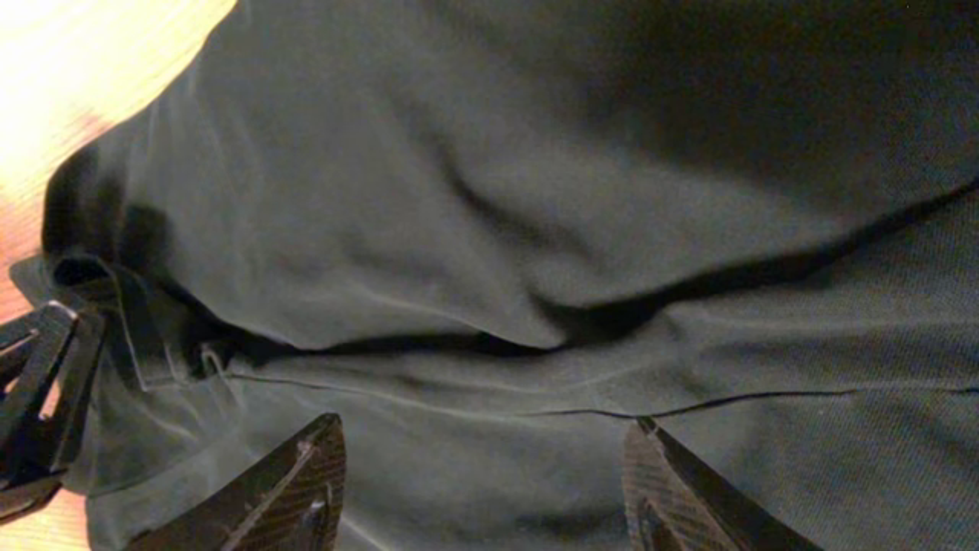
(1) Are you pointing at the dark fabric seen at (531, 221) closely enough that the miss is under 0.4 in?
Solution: No
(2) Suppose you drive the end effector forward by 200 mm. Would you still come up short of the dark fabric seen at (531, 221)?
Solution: No
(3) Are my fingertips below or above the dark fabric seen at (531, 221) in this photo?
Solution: Below
